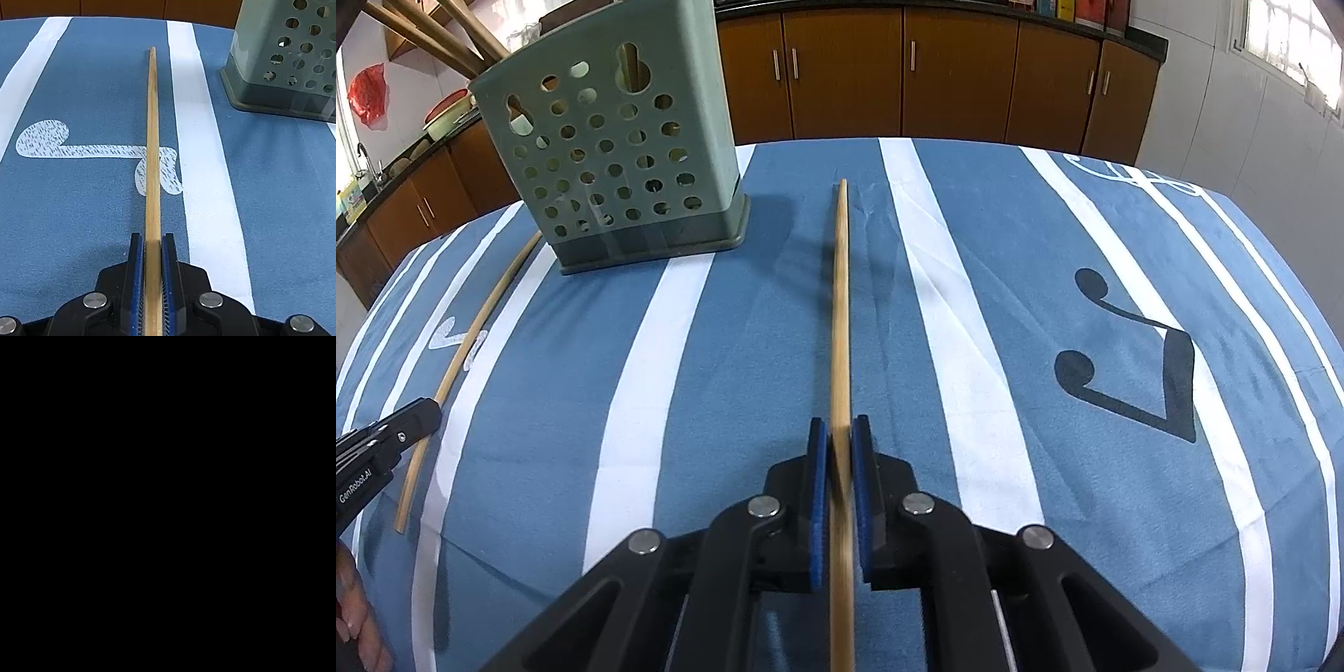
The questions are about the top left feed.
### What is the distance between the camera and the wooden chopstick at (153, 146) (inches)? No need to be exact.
6 inches

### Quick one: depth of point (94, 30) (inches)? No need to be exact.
10 inches

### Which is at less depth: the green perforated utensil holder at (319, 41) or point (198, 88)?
the green perforated utensil holder at (319, 41)

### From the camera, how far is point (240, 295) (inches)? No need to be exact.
5 inches

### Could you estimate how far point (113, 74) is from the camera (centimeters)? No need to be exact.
22 centimeters

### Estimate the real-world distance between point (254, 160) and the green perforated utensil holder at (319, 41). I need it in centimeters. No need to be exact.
9 centimeters

